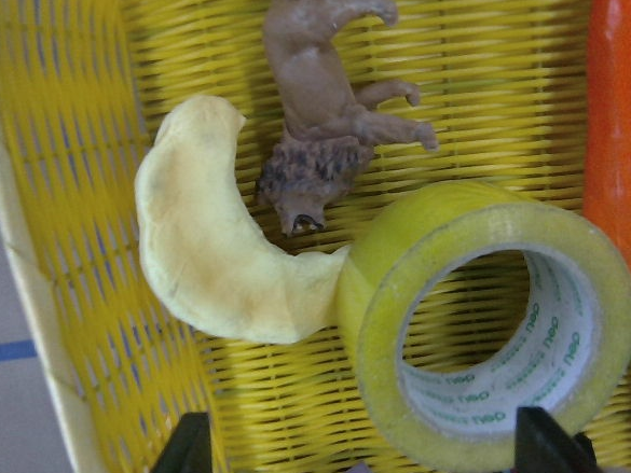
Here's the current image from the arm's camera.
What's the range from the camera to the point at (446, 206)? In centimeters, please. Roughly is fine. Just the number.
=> 19
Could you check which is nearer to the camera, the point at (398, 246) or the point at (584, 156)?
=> point at (398, 246)
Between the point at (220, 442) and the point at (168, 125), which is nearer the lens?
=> point at (168, 125)
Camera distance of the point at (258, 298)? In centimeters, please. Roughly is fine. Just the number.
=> 21
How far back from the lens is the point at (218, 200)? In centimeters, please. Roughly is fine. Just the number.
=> 20
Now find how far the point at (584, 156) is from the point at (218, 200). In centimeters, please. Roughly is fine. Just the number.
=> 17
